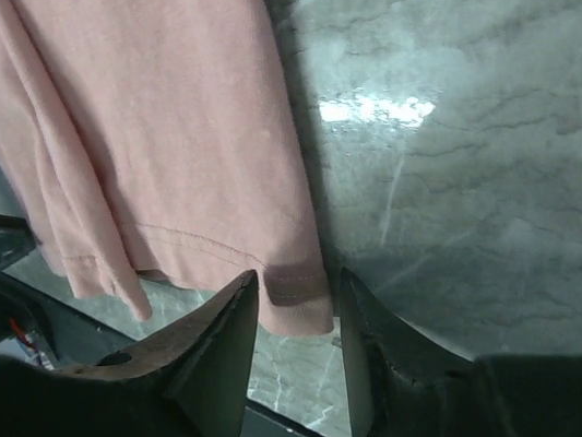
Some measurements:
### How far forward along the approach axis does the pink cloth located at x=123, y=90 sit relative to the gripper's fingertips in inches? Digits only.
2.2

### The pink cloth located at x=123, y=90, left of the hand or right of it?
left

